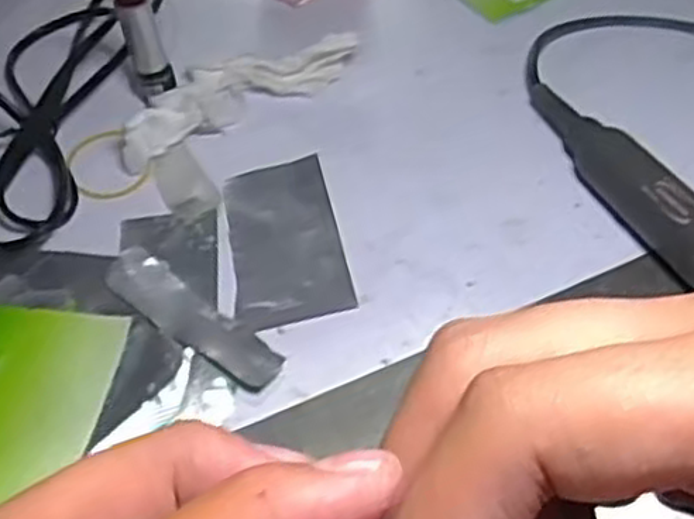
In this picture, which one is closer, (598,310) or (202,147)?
(598,310)

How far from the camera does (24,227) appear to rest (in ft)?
1.32

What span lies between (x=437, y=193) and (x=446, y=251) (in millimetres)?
35

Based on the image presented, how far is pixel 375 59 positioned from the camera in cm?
46.2

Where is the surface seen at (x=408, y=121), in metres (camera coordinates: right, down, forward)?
(0.030, -0.066, 0.437)

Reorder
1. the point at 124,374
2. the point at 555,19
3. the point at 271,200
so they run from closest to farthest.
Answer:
the point at 124,374
the point at 271,200
the point at 555,19

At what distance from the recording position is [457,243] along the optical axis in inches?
15.18

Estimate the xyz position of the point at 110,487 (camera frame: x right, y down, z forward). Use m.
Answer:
(-0.041, 0.040, 0.167)

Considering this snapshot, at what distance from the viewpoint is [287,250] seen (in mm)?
390

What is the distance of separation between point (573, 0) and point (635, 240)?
0.17 m

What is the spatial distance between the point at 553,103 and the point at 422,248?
9.8 centimetres

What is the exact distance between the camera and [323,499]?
0.14 meters

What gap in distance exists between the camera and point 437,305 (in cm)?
36.6

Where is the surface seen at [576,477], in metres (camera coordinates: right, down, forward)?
(0.034, 0.032, 0.135)

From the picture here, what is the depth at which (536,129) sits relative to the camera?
1.380ft

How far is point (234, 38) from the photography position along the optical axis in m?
0.48

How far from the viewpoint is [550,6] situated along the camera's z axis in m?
0.48

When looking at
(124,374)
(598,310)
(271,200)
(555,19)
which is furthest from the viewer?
(555,19)

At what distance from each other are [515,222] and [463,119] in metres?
0.07

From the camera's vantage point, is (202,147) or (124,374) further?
(202,147)

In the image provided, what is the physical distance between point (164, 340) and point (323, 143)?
0.12 meters

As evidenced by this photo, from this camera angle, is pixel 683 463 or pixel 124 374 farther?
pixel 124 374

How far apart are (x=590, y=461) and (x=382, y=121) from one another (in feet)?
1.04
